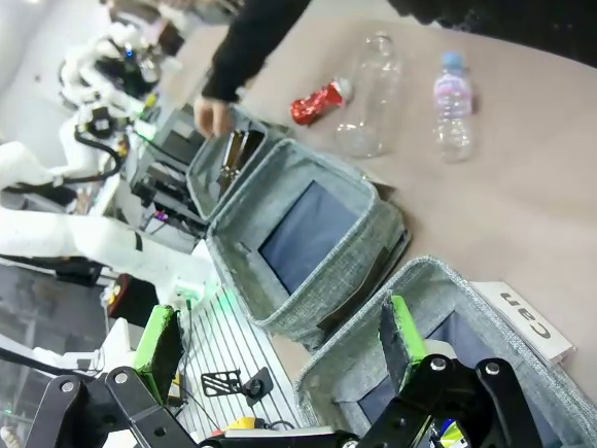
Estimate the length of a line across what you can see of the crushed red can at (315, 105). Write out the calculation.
True span ~ 12.9 cm
Opposite edges: (292, 117), (350, 88)
Span in the image = sqrt((350 - 292)**2 + (117 - 88)**2) = 65 px
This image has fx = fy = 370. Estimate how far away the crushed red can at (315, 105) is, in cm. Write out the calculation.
Distance from the camera = focal length * true span / span in the image = 370 * 12.9 / 65 = 73.4 cm
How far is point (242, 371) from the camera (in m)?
0.808
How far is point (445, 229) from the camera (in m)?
0.423
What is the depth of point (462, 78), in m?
0.435
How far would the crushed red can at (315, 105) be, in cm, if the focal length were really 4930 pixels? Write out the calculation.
Distance from the camera = focal length * true span / span in the image = 4930 * 12.9 / 65 = 978.4 cm
